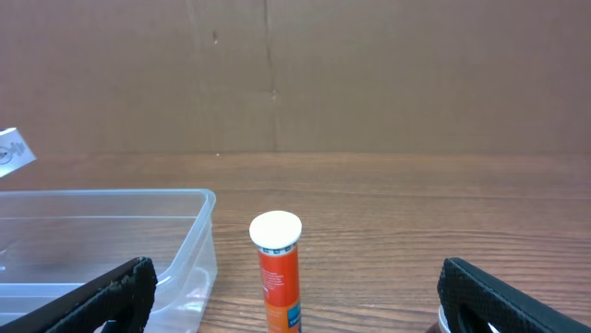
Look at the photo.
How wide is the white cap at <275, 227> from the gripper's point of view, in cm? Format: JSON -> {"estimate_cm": 3}
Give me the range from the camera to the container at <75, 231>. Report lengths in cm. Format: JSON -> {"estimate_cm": 37}
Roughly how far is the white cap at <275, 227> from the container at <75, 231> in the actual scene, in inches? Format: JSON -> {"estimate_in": 12}
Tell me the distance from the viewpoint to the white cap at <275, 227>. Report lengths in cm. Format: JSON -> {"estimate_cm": 20}
